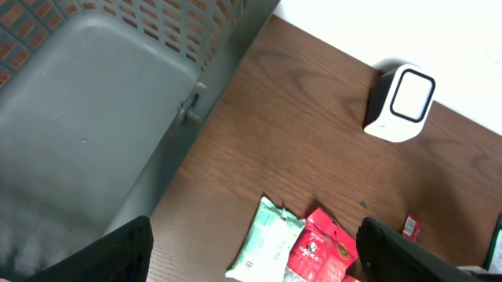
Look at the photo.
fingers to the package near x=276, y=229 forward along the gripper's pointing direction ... 22.5 cm.
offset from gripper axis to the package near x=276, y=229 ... Right by 3.7 cm, down by 22.7 cm.
